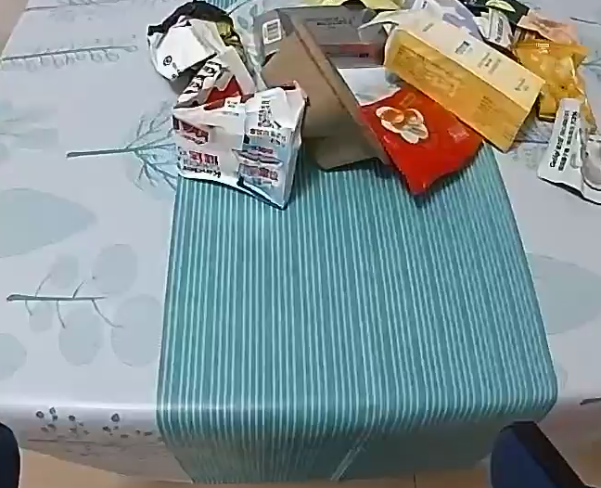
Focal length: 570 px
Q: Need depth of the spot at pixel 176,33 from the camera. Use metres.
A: 0.400 metres.
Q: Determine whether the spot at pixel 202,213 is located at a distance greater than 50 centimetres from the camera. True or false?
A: False
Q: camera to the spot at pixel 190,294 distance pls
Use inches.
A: Depth: 12.8 inches.
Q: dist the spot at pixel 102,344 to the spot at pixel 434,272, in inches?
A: approx 7.9 inches
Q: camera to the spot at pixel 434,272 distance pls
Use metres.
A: The camera is 0.343 metres from the spot at pixel 434,272.
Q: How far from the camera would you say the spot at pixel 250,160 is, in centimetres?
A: Its depth is about 34.6 centimetres.
